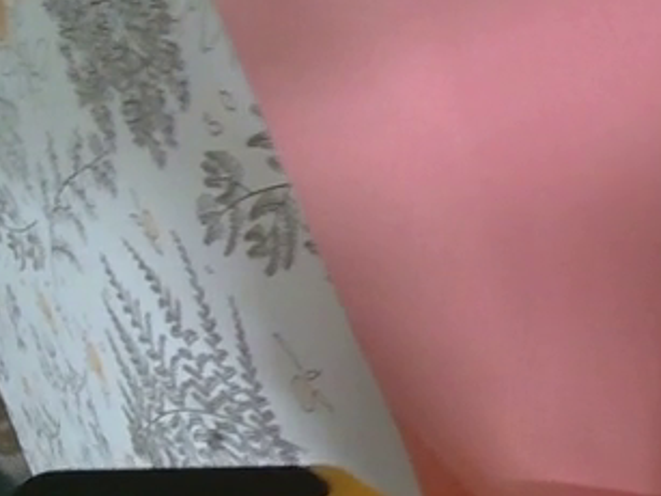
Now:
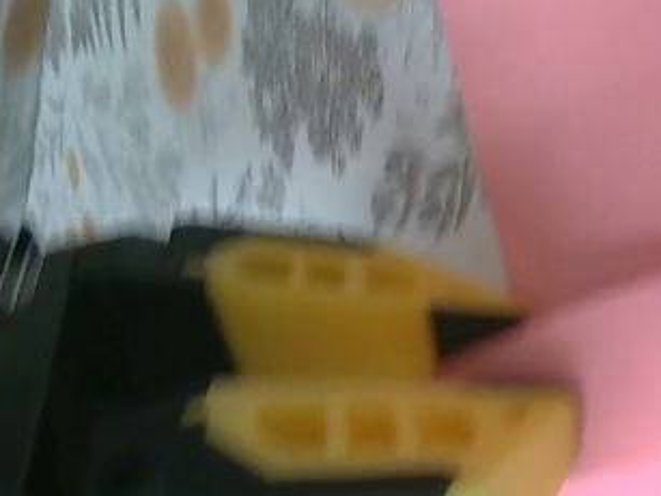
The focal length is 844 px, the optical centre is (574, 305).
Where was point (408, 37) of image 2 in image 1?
[199, 15]
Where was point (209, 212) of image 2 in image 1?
[52, 172]
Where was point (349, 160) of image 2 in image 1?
[168, 155]
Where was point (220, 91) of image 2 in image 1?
[31, 33]
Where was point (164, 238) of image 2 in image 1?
moved
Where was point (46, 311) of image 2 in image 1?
out of view
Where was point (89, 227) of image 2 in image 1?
out of view
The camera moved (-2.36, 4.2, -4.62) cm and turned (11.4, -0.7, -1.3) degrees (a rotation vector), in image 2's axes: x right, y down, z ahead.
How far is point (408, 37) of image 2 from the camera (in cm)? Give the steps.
Same point in image 1: (199, 15)
Lens distortion: small
Corrected for the turn = (199, 15) rotated by (-11.4, 0.7, 1.3) degrees = (233, 186)
Parallax in x = 233 - 408 = -175 px
Pixels from centre = 233 - 574 = -341 px
Depth = (focal length * move right - pixels from centre * move ahead) / parallax = (844 * (-2.36) - (-341) * (-4.62)) / (-175) = (-1991.84 - 1575.42) / (-175) = -3567.26 / (-175) = 20.4 cm
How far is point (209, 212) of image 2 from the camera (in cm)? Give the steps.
Same point in image 1: (52, 172)
Lens distortion: too large to triangulate
Depth ≈ 31.3 cm
